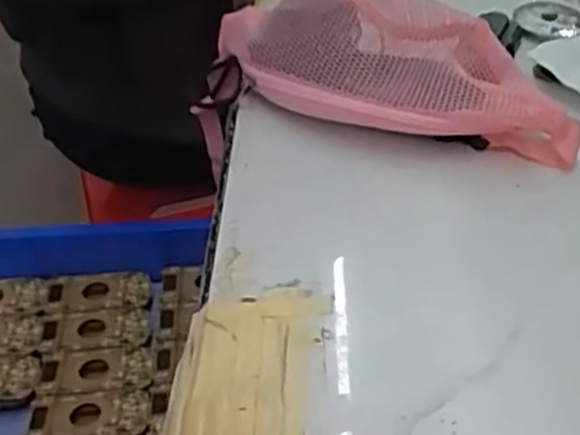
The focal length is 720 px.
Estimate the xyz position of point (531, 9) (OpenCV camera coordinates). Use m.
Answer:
(0.256, -0.219, 0.754)

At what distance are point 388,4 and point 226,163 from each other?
0.18 meters

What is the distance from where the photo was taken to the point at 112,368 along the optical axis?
0.70 m

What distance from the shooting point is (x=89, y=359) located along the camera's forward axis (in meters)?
0.71

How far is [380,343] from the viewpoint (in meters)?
0.41

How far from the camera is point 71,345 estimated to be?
2.391 feet

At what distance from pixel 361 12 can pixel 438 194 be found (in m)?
0.16

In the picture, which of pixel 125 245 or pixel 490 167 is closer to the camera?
pixel 490 167

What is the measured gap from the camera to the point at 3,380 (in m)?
0.69

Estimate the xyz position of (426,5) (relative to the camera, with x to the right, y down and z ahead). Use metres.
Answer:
(0.111, -0.168, 0.585)

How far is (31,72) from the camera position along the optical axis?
93.3 cm

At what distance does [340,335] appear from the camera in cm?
42.6

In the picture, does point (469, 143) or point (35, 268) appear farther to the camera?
point (35, 268)

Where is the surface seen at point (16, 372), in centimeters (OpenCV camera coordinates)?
(-24.1, 14.3, 70.3)

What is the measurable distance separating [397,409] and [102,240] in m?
0.48

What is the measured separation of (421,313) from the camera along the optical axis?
1.412 feet

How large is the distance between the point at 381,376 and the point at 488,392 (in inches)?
2.40

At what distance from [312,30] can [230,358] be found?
297mm

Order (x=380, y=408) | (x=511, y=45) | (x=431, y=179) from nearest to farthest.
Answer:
(x=380, y=408)
(x=431, y=179)
(x=511, y=45)

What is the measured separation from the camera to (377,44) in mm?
597

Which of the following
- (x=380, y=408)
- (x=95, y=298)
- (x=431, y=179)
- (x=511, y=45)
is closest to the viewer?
(x=380, y=408)

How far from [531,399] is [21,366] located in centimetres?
48.8

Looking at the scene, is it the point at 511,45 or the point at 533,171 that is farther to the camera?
the point at 511,45
